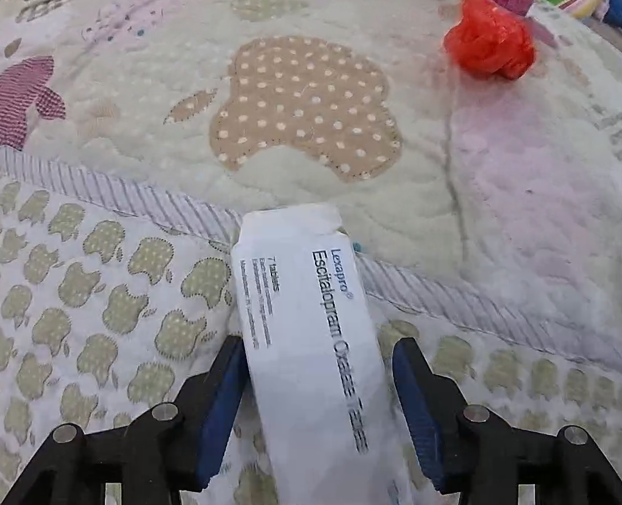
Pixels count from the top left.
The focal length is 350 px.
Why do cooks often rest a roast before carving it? To keep it juicy
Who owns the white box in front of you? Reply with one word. Unknown
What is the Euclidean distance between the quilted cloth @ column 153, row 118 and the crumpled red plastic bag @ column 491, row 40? 19.2 centimetres
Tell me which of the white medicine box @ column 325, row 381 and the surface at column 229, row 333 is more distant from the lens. the surface at column 229, row 333
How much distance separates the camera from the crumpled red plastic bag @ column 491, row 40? 15.6 centimetres
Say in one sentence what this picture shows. A white Lexapro box lies on a quilted, apple-patterned cloth between two black gripper fingers, with a crumpled red plastic item farther back.
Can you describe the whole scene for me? My two dark gripper fingers are on either side of a white medicine box labelled Lexapro, which rests on a pale quilted cloth. The cloth is decorated with apple-like shapes, some of them dotted, and a striped band runs across it. A crumpled red plastic item and some colourful fabric are near the top right.
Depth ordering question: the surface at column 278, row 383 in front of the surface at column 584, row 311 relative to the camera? yes
